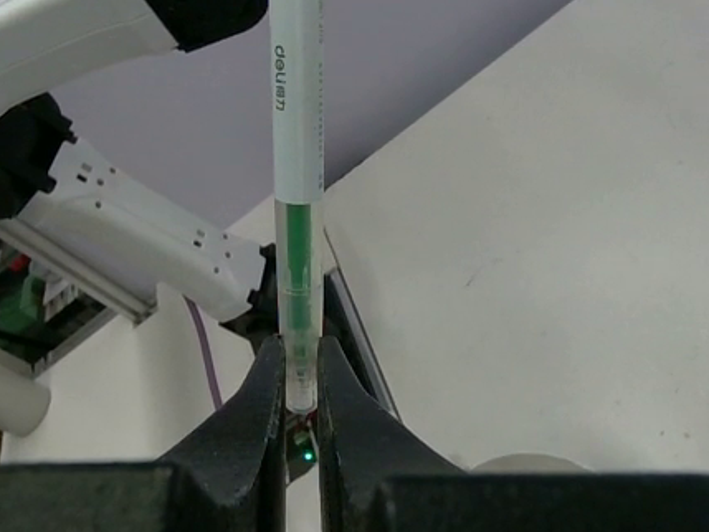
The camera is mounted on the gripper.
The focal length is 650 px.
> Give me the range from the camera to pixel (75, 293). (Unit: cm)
116.2 cm
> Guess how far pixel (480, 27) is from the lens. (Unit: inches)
31.9 in
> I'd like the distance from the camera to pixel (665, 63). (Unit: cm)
64.3 cm
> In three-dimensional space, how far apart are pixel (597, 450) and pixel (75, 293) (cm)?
96.9 cm
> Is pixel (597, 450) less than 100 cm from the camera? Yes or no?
yes
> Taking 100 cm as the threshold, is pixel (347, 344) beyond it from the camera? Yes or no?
no
